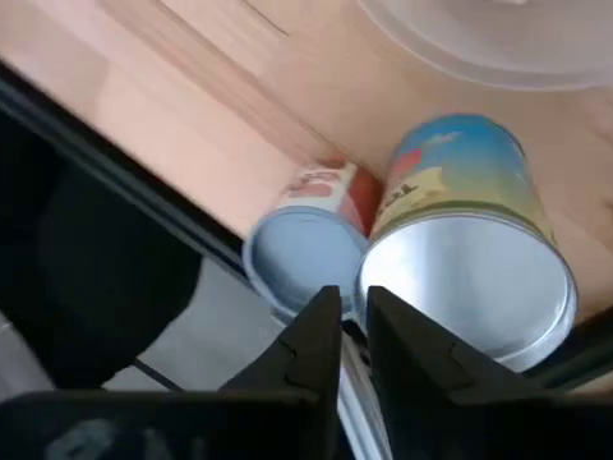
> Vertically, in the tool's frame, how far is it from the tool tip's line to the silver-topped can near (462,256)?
Jog 0.3 inches up.
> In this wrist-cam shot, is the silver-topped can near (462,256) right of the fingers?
Yes
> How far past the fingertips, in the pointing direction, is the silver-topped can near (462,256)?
Roughly 0.4 inches ahead of the tips.
